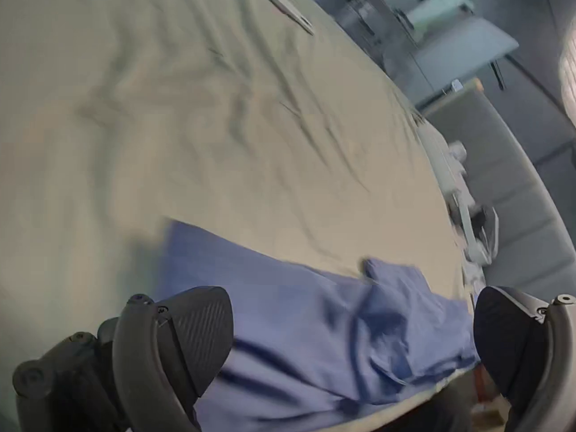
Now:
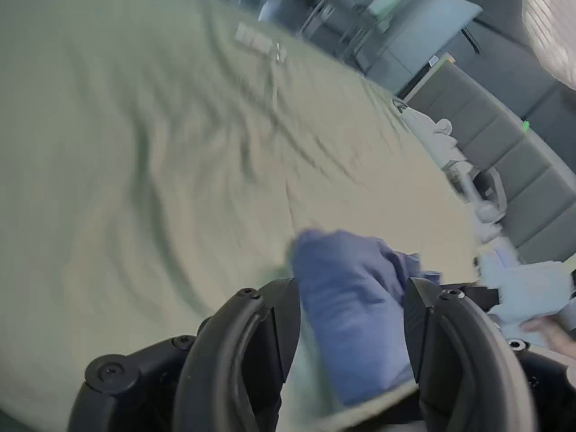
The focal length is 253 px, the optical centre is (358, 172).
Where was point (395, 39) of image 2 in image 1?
[426, 53]
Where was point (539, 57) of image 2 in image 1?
[566, 106]
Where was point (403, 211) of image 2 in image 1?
[399, 225]
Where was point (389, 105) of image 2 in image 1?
[407, 114]
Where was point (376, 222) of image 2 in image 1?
[368, 230]
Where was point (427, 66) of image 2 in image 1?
[450, 88]
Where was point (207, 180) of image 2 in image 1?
[183, 124]
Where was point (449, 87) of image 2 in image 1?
[470, 113]
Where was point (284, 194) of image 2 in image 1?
[270, 169]
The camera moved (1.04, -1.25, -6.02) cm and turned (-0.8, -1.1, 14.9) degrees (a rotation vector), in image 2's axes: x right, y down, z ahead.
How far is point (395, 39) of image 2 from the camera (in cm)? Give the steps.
Same point in image 1: (426, 53)
Lens distortion: too large to triangulate
Estimated depth ≈ 350.6 cm
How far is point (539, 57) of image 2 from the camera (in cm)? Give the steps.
Same point in image 1: (566, 106)
Lens distortion: too large to triangulate
Estimated depth ≈ 110.3 cm
